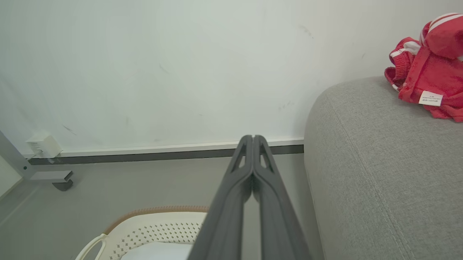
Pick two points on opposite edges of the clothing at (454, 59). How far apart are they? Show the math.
Physical size ≈ 14.6 cm
Edge pixels: (452, 118), (456, 13)
Size in the image = √((456 − 452)² + (118 − 13)²) = 105 px
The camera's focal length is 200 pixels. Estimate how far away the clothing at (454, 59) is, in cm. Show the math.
Depth = focal length × physical size ÷ size in the image = 200 × 14.6 ÷ 105 = 27.8 cm
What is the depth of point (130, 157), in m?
0.825
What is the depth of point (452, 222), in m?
0.184
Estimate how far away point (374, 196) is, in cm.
24.4
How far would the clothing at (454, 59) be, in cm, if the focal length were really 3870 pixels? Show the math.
Depth = focal length × physical size ÷ size in the image = 3870 × 14.6 ÷ 105 = 538.1 cm
